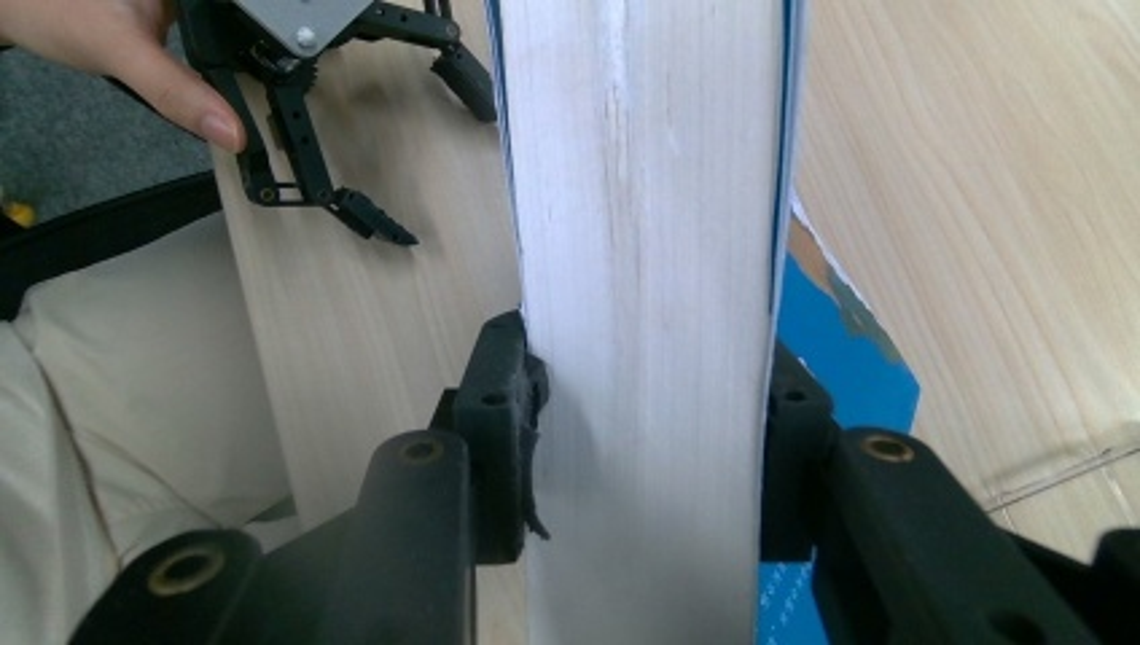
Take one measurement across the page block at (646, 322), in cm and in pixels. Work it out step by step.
Physical size ≈ 3.5 cm
Opposite edges: (528, 322), (775, 322)
Size in the image = 775 - 528 = 247 px
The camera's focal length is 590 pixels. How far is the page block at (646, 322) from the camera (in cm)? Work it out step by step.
Depth = focal length · physical size / size in the image = 590 · 3.5 / 247 = 8.4 cm
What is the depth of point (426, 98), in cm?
31.2
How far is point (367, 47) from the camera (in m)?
0.317
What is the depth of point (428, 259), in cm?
29.4
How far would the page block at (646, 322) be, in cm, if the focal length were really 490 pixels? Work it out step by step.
Depth = focal length · physical size / size in the image = 490 · 3.5 / 247 = 6.9 cm
